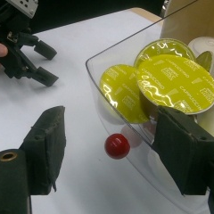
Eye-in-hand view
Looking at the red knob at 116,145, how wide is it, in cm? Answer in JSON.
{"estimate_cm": 1.6}

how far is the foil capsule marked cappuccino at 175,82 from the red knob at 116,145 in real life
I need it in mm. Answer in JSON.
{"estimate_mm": 57}

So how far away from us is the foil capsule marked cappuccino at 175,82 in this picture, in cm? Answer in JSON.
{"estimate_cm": 12.8}

